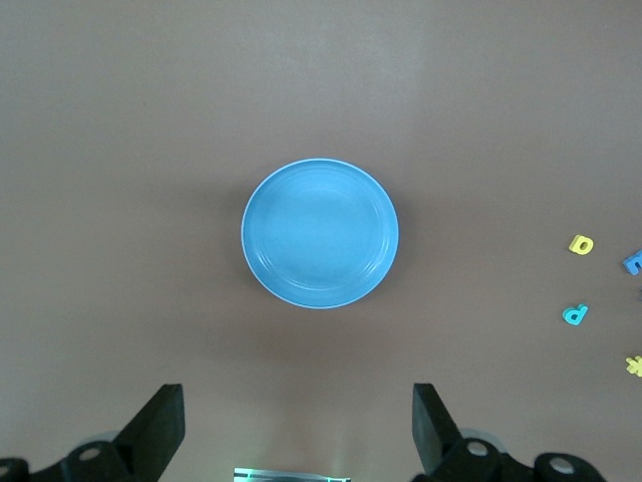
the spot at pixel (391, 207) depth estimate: 478 mm
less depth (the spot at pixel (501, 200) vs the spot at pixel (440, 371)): The spot at pixel (501, 200)
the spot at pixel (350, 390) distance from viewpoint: 592 mm
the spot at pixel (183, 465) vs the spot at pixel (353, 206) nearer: The spot at pixel (353, 206)
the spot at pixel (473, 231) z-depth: 515 mm
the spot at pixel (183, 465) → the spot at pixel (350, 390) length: 311 mm
